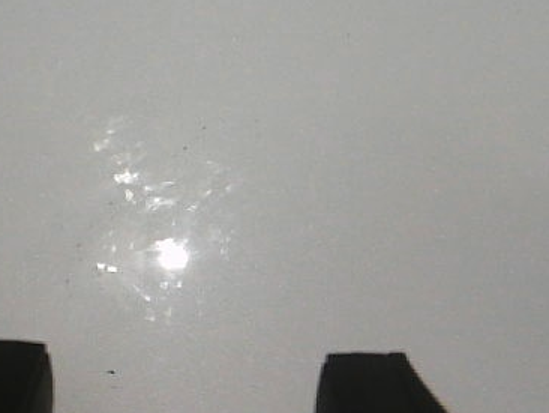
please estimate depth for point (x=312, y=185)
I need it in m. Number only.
0.393
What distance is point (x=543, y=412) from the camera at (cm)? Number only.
33.3
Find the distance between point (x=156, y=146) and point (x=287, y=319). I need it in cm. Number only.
12.3
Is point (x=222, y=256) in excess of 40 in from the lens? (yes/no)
no
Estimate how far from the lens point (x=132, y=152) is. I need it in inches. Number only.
15.6
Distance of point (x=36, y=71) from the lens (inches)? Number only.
16.8
